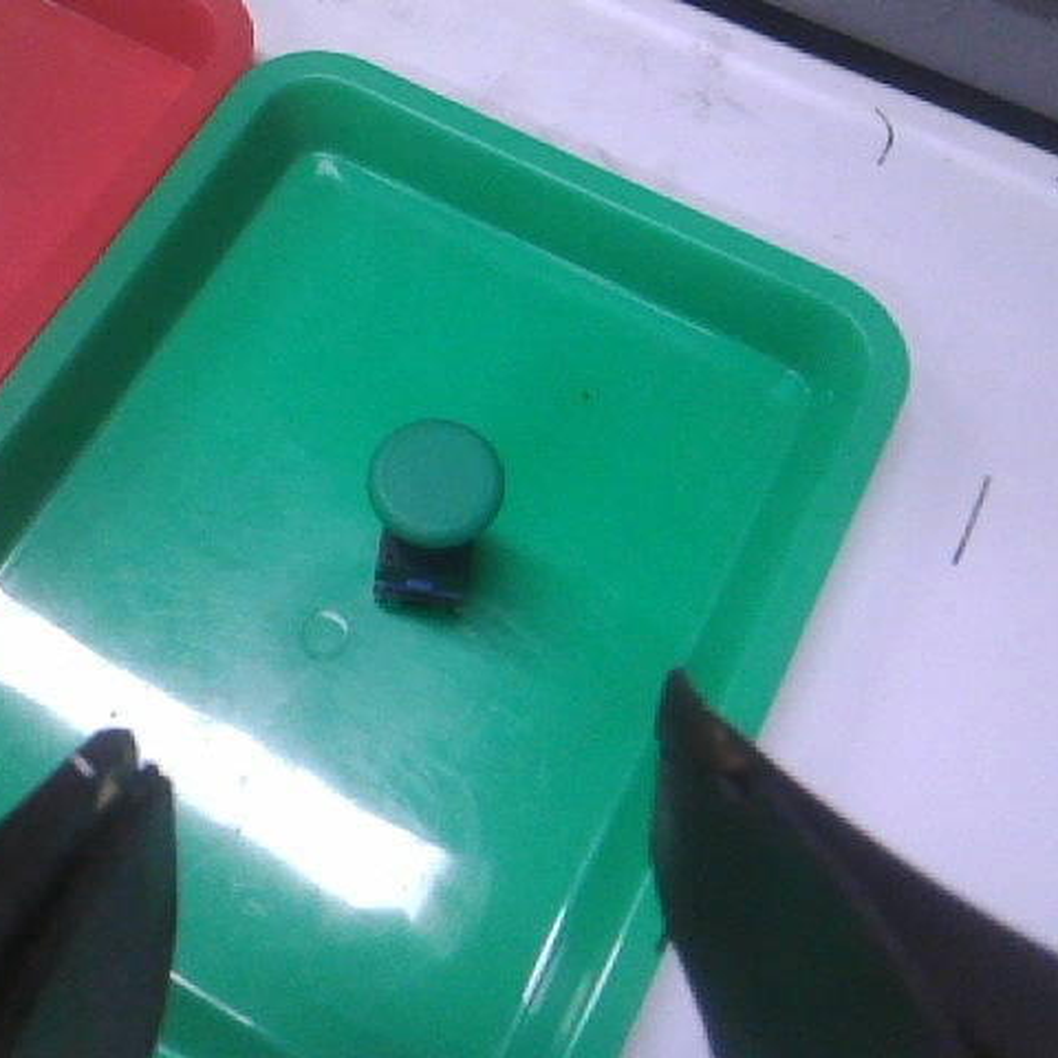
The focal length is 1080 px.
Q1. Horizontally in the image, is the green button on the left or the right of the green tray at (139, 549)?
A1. Right

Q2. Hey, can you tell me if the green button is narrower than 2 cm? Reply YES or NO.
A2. NO

